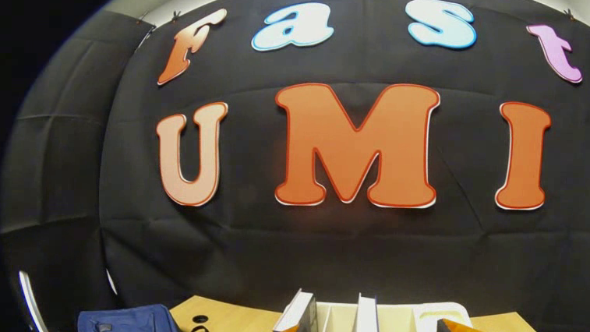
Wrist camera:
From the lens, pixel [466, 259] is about 41.9 cm away.
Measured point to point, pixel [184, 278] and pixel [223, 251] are 25.0 cm apart.
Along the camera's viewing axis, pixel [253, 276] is 60.6 cm out.
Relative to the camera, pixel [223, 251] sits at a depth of 62.7 cm.
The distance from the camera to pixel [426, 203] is 44.5 cm.
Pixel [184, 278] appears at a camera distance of 70.0 cm.
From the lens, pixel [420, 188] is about 44.8 cm away.
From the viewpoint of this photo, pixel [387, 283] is 48.4 cm away.
